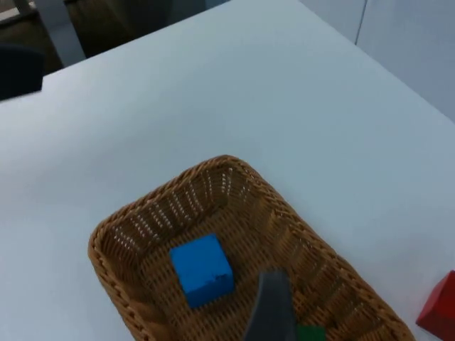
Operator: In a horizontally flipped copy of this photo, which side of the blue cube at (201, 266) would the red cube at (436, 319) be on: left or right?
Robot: left
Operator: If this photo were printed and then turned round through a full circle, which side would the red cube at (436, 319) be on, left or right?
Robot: right
